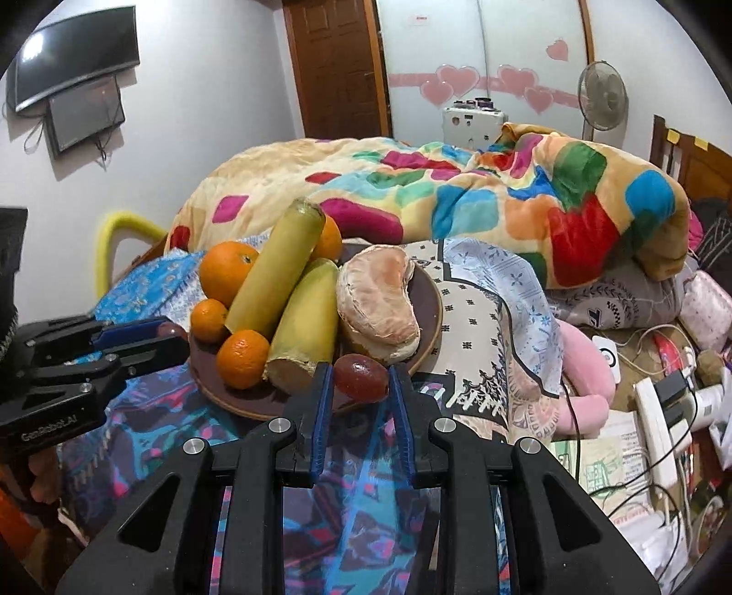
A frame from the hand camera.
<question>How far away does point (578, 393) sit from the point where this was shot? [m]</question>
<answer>around 0.303 metres</answer>
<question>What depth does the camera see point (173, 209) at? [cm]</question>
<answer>around 128.5 centimetres</answer>
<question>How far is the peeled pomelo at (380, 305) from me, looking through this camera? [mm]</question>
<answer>around 160 millimetres</answer>
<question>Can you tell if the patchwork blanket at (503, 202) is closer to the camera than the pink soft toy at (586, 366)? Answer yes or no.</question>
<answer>no</answer>
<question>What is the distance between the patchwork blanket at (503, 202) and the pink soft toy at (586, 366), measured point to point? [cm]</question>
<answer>around 31.1 centimetres</answer>
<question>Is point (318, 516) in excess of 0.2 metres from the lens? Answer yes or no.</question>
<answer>no</answer>
